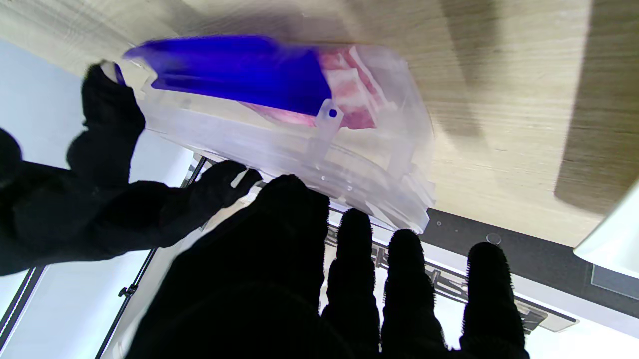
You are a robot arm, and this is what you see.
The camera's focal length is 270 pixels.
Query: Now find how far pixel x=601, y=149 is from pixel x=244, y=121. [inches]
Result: 7.3 inches
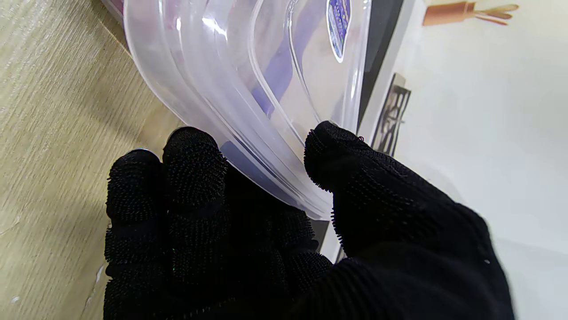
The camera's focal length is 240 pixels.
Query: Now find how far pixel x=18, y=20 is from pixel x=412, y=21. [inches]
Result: 26.1 inches
